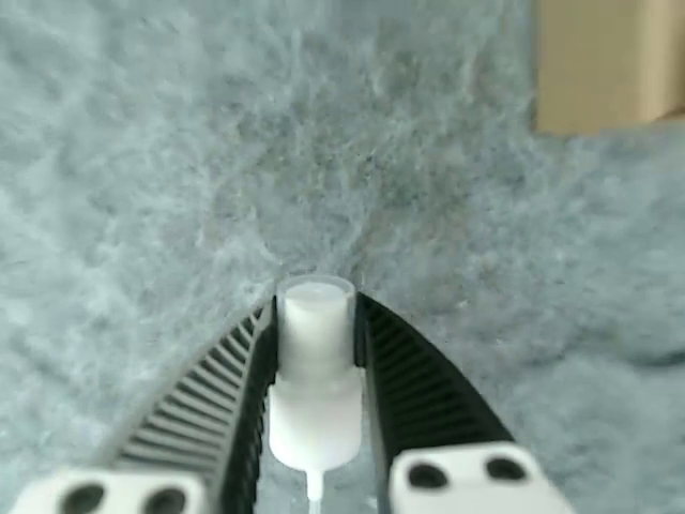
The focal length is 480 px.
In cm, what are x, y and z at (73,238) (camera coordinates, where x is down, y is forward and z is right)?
(-0.7, 14.7, -8.1)

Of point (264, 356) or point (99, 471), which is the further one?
point (264, 356)

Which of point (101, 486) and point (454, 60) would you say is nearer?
point (101, 486)

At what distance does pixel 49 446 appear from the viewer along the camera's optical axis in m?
0.163

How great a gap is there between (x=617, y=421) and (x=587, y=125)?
0.338 feet

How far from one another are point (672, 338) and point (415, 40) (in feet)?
0.404

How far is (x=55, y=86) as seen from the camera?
0.136 meters

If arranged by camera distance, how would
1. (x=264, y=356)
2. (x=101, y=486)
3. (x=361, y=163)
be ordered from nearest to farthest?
(x=101, y=486) → (x=264, y=356) → (x=361, y=163)

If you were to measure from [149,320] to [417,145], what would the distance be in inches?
3.90

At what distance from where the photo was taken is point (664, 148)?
0.141 metres

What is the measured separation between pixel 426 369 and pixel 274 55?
9.3 cm

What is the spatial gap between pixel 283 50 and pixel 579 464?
16.3cm

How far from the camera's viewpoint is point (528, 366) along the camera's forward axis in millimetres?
157

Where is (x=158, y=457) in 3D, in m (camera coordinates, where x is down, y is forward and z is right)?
(0.033, 0.080, -0.030)

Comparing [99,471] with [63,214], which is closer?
[99,471]

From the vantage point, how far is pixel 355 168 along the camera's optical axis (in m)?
0.142

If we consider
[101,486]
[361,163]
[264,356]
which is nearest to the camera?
[101,486]

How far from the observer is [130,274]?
0.150m

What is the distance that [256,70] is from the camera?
135 millimetres

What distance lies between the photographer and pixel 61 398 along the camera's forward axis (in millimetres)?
159

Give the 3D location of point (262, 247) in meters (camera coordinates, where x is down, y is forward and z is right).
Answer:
(-0.004, 0.148, -0.024)

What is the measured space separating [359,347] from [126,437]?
0.194 feet

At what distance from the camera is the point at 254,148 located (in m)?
0.140
